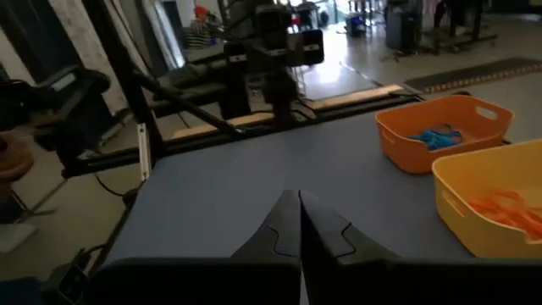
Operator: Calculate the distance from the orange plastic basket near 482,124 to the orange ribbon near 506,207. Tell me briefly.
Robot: Somewhere around 218 mm.
